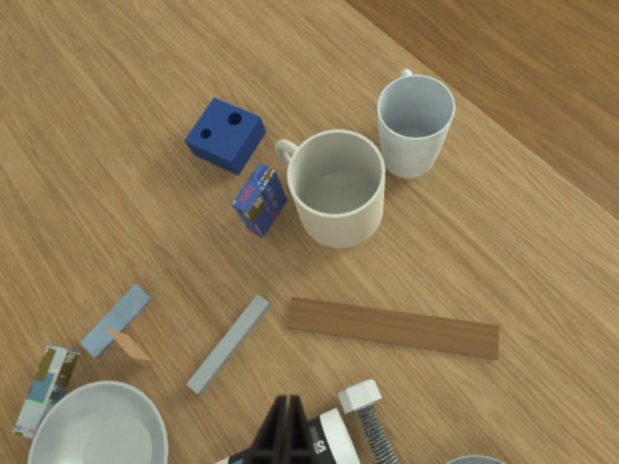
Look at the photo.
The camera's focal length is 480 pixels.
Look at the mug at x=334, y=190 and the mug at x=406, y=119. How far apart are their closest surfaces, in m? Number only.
0.02

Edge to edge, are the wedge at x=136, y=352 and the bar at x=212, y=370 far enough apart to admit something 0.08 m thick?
no

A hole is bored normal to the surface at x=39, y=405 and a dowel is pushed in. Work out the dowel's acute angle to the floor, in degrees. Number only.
89

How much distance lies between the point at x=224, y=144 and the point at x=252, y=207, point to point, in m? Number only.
0.11

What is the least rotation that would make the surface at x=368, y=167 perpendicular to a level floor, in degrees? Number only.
0

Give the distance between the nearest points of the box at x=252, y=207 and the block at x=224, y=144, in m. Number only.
0.05

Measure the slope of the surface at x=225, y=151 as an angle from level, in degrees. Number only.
0

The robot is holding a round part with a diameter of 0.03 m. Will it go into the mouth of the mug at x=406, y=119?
yes

